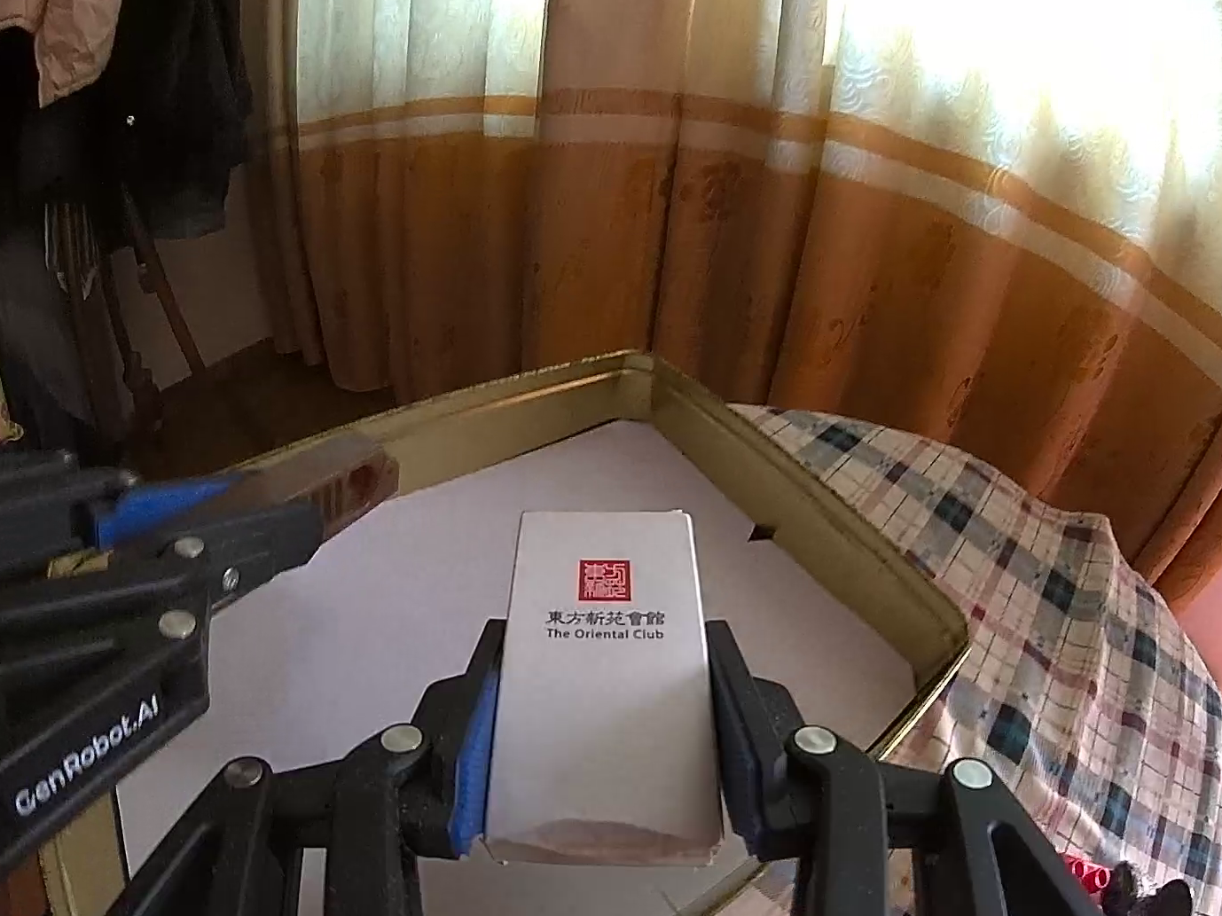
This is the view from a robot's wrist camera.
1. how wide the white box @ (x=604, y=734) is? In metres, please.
Just about 0.039 meters.
